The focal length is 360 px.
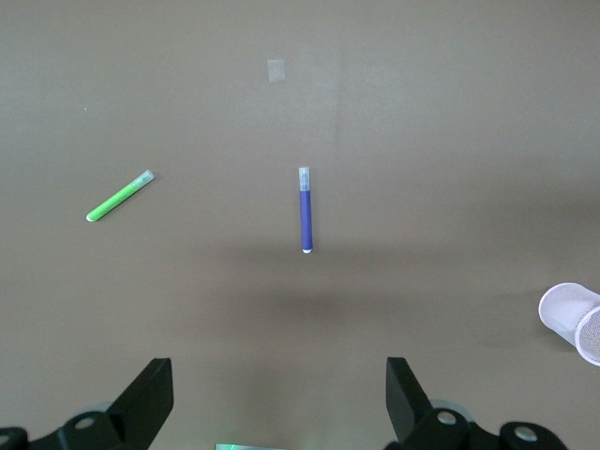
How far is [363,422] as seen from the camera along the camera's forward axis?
2.033 ft

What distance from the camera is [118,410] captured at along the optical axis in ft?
0.38

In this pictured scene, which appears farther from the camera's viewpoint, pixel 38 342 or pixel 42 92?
pixel 38 342

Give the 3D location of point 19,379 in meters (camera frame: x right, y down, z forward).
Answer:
(-0.520, 0.275, 0.661)

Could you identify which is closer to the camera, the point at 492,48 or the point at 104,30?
the point at 492,48

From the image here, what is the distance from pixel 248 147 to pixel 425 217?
0.29 meters

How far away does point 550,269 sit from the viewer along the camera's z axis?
1.808 feet

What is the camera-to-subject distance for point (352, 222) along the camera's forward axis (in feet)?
1.85

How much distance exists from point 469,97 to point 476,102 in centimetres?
1.4

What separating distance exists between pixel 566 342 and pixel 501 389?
126 mm

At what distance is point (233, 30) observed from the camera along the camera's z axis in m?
0.53

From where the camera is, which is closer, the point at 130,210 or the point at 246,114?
the point at 246,114

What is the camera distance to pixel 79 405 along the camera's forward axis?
2.167 ft

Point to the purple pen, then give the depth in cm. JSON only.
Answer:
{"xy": [305, 209], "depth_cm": 56.1}

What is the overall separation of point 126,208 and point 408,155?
45.6cm

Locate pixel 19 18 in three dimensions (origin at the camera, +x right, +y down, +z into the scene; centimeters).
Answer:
(-43.3, -32.2, 55.3)

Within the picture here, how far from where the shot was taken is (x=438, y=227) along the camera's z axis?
55.5 cm

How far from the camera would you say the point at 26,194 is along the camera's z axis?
60.0 centimetres
